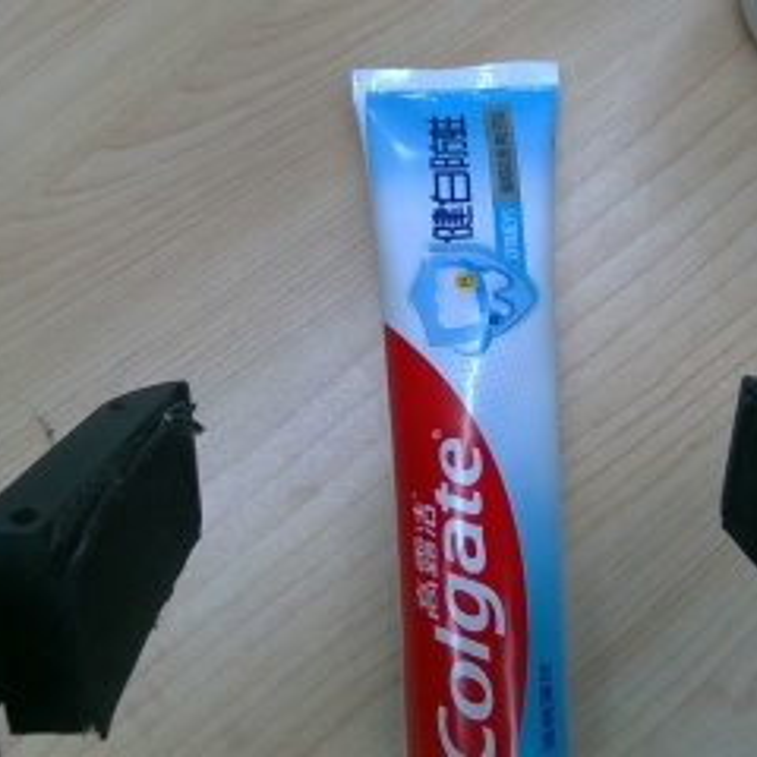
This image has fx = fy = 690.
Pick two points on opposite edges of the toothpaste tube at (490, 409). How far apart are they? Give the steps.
Real size ≈ 4.0 cm
Edges: (394, 411), (558, 409)
Size in pixels = √((558 - 394)² + (411 - 409)²) = 164 px
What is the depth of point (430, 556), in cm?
15.4
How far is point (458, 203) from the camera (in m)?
0.18
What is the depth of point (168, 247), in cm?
20.6
